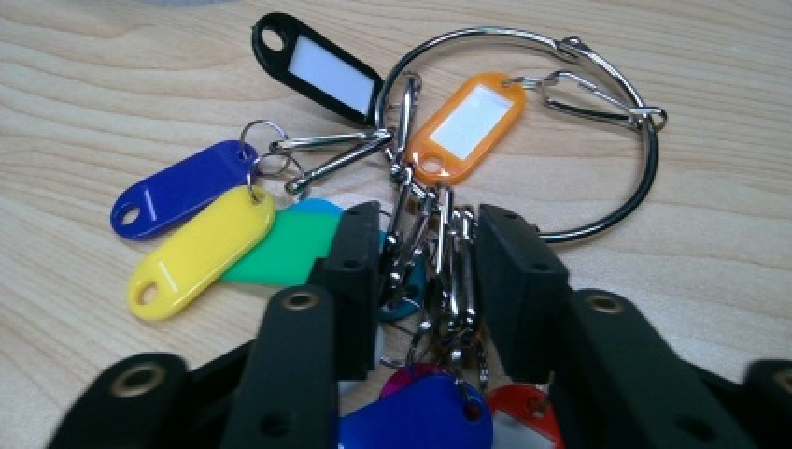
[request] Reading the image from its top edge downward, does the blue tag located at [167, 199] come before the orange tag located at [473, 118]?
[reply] no
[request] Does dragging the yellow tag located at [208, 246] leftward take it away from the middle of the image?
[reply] yes
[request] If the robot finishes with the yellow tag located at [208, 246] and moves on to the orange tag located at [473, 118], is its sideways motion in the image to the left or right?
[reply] right
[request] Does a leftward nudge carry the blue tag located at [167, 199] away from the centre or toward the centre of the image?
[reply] away from the centre
